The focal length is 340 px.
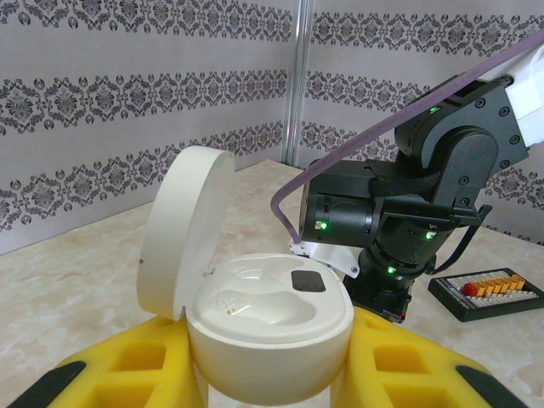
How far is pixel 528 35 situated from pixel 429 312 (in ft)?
1.76

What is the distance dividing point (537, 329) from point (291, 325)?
49.8cm

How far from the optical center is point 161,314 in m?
0.07

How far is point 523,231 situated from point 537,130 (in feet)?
1.95

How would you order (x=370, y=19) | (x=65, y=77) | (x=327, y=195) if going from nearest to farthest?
(x=327, y=195) < (x=65, y=77) < (x=370, y=19)

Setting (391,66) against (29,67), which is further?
(391,66)

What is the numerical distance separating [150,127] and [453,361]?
63.0cm

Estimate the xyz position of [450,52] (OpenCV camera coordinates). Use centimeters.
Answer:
(37.4, -31.3, 67.0)

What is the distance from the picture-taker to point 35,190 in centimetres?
49.2

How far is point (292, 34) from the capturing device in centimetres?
84.0

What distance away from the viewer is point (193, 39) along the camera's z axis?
2.051 feet

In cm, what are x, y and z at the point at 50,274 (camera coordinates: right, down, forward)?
(-29.5, 9.2, 45.3)

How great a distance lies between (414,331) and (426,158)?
25.7cm

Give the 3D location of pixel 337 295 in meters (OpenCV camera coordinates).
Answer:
(0.017, 0.021, 0.080)

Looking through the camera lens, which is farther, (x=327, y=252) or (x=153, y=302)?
(x=327, y=252)

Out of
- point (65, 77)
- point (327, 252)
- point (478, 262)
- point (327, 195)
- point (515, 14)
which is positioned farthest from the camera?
point (515, 14)

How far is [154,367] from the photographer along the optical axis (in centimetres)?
7.3

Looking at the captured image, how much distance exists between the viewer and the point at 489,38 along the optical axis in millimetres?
625

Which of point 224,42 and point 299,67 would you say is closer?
point 224,42

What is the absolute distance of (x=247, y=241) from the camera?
1.832 ft

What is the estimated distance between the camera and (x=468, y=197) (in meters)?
0.24

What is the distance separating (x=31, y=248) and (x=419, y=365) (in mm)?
580

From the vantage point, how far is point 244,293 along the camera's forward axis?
8.1 cm
